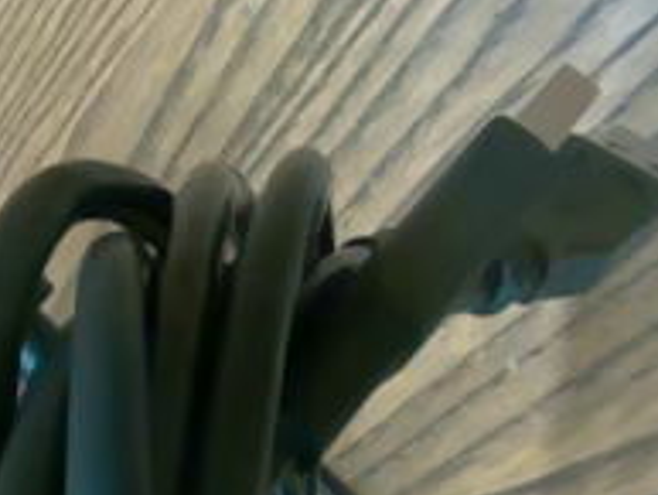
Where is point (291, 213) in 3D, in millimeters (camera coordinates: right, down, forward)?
(-4, -3, 101)

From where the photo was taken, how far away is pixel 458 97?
0.209 metres

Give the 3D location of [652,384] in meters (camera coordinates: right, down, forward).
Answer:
(0.051, 0.023, 0.195)

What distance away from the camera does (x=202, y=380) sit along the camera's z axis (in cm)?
8.5

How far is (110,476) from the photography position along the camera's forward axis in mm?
69

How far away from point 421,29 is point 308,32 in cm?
2.6

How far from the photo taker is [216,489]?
0.078 m

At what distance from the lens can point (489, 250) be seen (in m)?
0.119

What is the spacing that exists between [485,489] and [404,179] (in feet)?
0.200

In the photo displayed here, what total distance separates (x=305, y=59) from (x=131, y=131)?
0.055 m

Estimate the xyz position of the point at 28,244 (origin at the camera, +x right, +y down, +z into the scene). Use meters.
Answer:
(-0.023, 0.000, 0.084)

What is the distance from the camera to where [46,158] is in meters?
0.285

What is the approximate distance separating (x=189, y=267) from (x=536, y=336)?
12.5cm

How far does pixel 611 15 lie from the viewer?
0.190 meters

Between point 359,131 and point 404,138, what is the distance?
0.010 meters

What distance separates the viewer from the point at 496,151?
0.405ft

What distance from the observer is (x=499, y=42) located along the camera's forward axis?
0.663 feet
